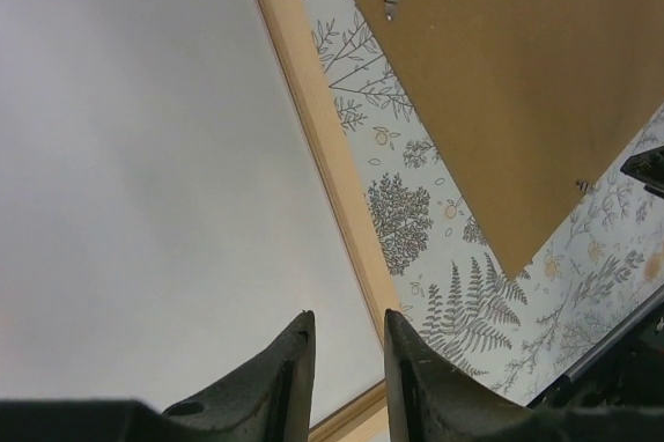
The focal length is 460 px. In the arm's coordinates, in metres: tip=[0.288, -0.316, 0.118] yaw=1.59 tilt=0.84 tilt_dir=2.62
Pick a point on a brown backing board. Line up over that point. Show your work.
Brown backing board: at (530, 82)
Spot straight below the gripper: (249, 269)
Offset right in the image ≈ 0.202 m
Offset up in the image ≈ 0.114 m
Image right, in the arm's axes = (cos(yaw), sin(yaw)) = (cos(1.59), sin(1.59)) = (-0.019, 1.000)
Image up, in the arm's axes = (-sin(yaw), cos(yaw)) = (-1.000, -0.019)
Move = offset right * image right + offset up * image up = 0.202 * (-0.019, 1.000) + 0.114 * (-1.000, -0.019) = (-0.118, 0.200) m
Target = tip + move = (0.288, -0.316) + (-0.118, 0.200) = (0.170, -0.116) m
Length of the move = sqrt((-0.118)^2 + 0.200^2) = 0.232 m
Lined up to begin with (within 0.02 m)? 0.232 >= 0.02, so no
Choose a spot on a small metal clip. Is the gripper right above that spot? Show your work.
Small metal clip: at (395, 0)
Spot straight below the gripper: (249, 269)
Offset right in the image ≈ 0.085 m
Offset up in the image ≈ 0.145 m
Image right, in the arm's axes = (cos(yaw), sin(yaw)) = (cos(1.59), sin(1.59)) = (-0.019, 1.000)
Image up, in the arm's axes = (-sin(yaw), cos(yaw)) = (-1.000, -0.019)
Move = offset right * image right + offset up * image up = 0.085 * (-0.019, 1.000) + 0.145 * (-1.000, -0.019) = (-0.147, 0.082) m
Target = tip + move = (0.288, -0.316) + (-0.147, 0.082) = (0.141, -0.234) m
Length of the move = sqrt((-0.147)^2 + 0.082^2) = 0.168 m
Lined up (within 0.02 m)? 0.168 >= 0.02, so no
